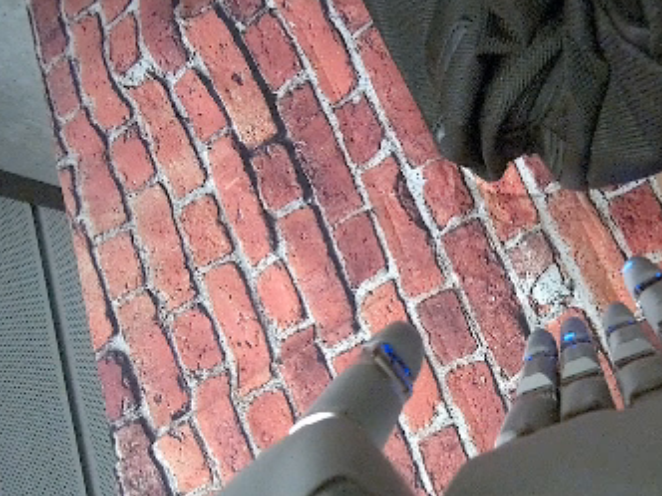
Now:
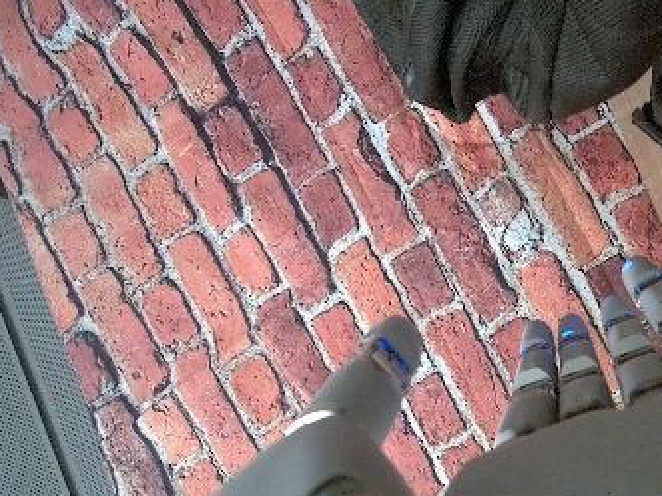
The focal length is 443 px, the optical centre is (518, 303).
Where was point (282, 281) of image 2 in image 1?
[308, 317]
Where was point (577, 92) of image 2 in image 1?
[617, 165]
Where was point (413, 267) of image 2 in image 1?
[438, 313]
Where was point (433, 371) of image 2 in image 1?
[450, 423]
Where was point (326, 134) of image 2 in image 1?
[364, 176]
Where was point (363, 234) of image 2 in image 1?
[392, 276]
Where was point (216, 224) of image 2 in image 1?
[251, 255]
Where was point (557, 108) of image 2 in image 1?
[594, 179]
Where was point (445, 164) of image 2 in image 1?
[478, 212]
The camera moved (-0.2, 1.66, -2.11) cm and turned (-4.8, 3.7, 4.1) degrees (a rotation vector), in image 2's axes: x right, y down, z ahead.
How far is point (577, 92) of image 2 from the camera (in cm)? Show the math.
In image 1: (617, 165)
Lens distortion: small, but non-square pixels can throw off triangulation
Depth by eye: about 17.1 cm
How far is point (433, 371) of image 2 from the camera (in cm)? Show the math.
In image 1: (450, 423)
Lens distortion: small, but non-square pixels can throw off triangulation
Depth by eye: about 58.8 cm
